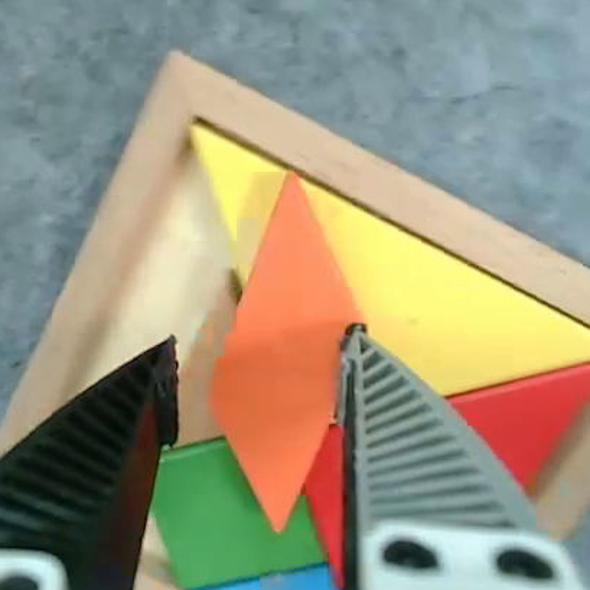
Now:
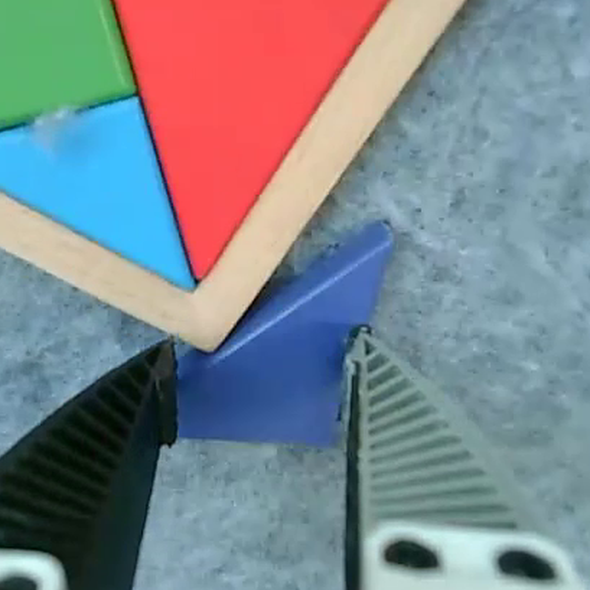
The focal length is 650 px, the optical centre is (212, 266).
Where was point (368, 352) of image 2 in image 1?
on the gripper
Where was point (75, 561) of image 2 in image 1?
on the gripper
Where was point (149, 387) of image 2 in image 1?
on the gripper
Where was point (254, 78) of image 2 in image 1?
hidden
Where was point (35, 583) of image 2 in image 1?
on the gripper
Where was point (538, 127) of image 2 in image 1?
out of view
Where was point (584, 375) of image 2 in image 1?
out of view
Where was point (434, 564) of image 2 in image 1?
on the gripper
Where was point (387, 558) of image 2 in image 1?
on the gripper
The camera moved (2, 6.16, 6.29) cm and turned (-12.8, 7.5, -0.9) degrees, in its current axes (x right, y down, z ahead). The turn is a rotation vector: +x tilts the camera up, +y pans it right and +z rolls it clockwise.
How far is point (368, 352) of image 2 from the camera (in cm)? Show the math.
Match in image 1: it moves with the camera, so can't triangulate
Depth by eye ~ 11.8 cm
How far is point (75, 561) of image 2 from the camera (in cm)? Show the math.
Match in image 1: it moves with the camera, so can't triangulate
Depth by eye ~ 7.9 cm
